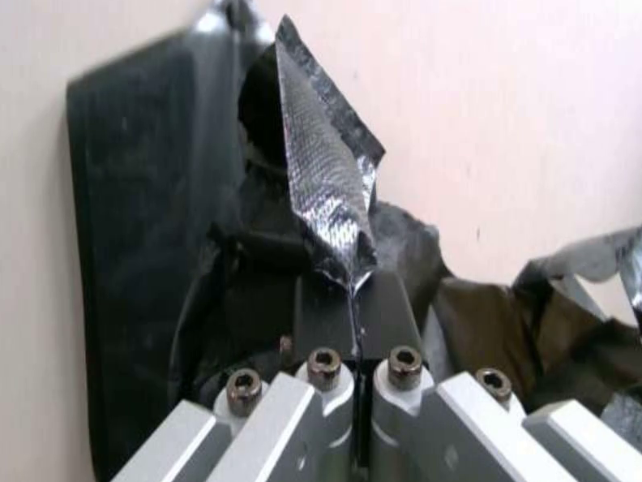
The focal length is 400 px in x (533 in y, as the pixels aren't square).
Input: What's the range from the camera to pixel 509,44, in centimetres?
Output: 62.1
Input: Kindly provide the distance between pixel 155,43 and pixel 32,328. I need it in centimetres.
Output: 22.4
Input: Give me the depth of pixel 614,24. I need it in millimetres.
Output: 751
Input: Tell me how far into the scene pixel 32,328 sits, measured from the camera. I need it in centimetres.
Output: 34.7
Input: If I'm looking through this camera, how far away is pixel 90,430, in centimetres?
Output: 34.6
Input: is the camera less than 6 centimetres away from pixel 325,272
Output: No.
